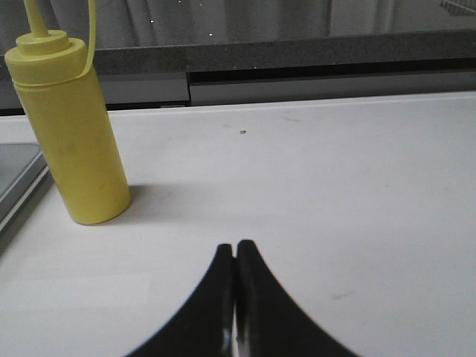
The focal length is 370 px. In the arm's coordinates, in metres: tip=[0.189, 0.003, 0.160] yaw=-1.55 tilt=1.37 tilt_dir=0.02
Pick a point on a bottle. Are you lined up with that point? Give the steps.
Bottle: at (71, 134)
Going straight down, the gripper lands: below the picture
Offset right in the picture: about -0.138 m
Offset up in the picture: about 0.186 m
Picture right, in the arm's axes = (cos(yaw), sin(yaw)) = (cos(-1.55), sin(-1.55)) = (0.021, -1.000)
Picture up, in the arm's axes = (-sin(yaw), cos(yaw)) = (1.000, 0.021)
Move = offset right * picture right + offset up * picture up = -0.138 * (0.021, -1.000) + 0.186 * (1.000, 0.021) = (0.183, 0.142) m
New position = tip + move = (0.189, 0.003) + (0.183, 0.142) = (0.372, 0.145) m
Length of the move = sqrt(0.183^2 + 0.142^2) = 0.232 m
Lined up (within 0.02 m)? 0.232 >= 0.02, so no
